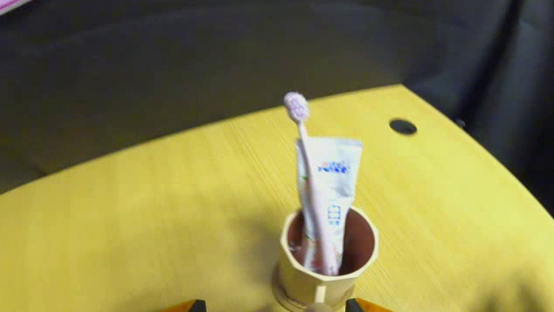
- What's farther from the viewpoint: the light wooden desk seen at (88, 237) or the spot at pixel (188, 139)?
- the spot at pixel (188, 139)
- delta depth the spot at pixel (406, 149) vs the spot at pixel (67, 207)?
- 119 millimetres
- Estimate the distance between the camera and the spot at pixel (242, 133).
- 461 millimetres
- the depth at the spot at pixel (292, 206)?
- 351 millimetres
